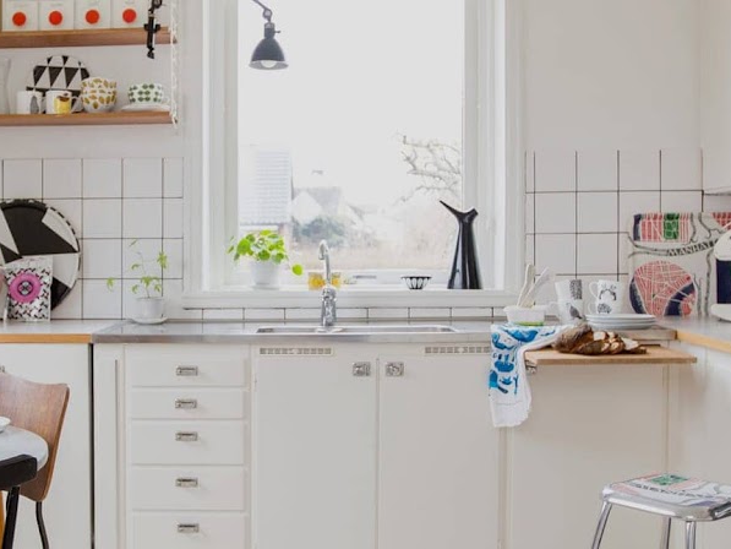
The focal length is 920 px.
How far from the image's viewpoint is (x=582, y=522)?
3.01 m

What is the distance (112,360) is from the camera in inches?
114

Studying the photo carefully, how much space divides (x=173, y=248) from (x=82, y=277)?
14.3 inches

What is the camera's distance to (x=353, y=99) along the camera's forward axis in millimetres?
3668

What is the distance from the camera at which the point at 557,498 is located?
3009mm

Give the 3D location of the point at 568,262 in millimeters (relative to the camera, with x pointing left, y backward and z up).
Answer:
(-753, -3524, 43)

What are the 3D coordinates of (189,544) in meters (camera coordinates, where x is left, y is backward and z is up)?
(0.57, -2.93, -0.87)

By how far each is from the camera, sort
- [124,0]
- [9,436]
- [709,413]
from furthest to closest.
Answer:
[124,0], [709,413], [9,436]

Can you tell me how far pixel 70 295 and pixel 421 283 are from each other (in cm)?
133

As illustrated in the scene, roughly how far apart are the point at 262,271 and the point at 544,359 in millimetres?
1199

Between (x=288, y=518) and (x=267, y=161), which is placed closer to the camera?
(x=288, y=518)

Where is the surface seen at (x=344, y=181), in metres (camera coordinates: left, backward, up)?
(0.08, -3.66, 0.37)

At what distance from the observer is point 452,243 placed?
3651 mm

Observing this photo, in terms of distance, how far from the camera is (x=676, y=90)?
3531 mm

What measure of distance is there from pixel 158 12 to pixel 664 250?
6.79ft

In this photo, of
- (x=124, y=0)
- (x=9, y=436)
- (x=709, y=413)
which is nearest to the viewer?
(x=9, y=436)

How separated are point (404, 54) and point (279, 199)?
76 centimetres

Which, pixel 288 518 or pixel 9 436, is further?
pixel 288 518

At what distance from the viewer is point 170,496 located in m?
2.91

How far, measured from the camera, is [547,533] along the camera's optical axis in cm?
301

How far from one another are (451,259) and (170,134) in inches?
46.5

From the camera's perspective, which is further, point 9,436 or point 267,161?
point 267,161

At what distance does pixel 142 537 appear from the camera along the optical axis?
115 inches
